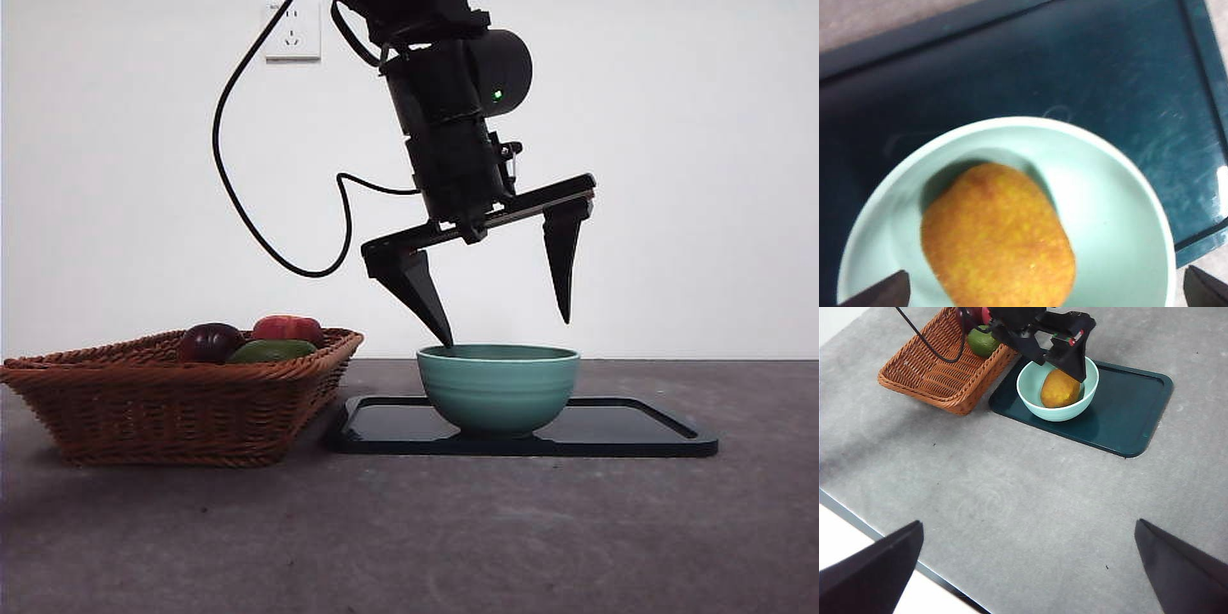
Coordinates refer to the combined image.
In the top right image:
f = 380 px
Right now, the orange-brown fruit @ column 998, row 247 is 0.029 metres from the gripper tips.
